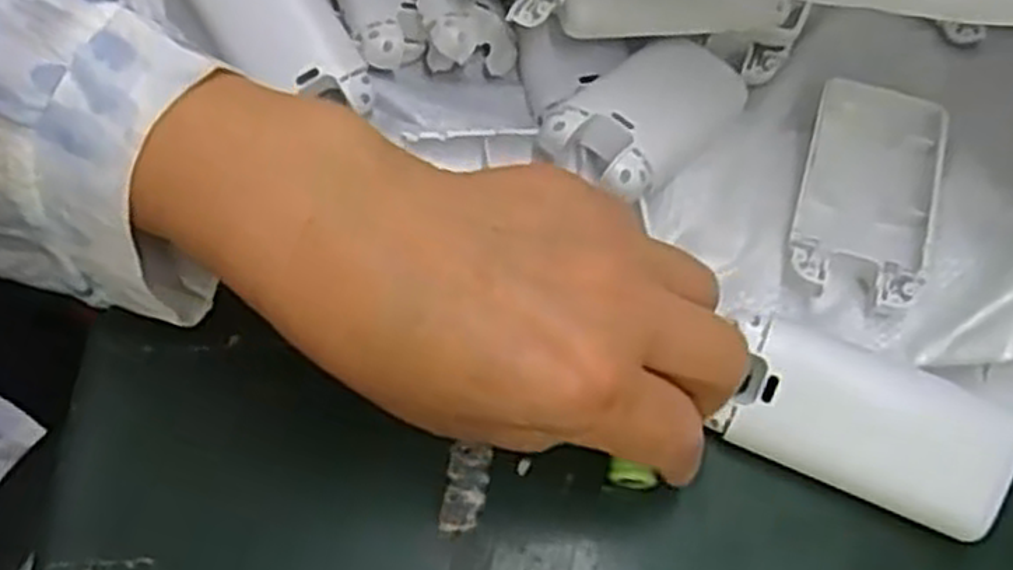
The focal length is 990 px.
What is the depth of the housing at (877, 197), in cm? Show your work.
Endpoints: (869, 84), (819, 300)
Actual size: about 8.0 cm
Size in the image = sqrt((869 - 819)^2 + (300 - 84)^2) = 222 px
Depth = focal length * actual size / size in the image = 990 * 8.0 / 222 = 35.7 cm
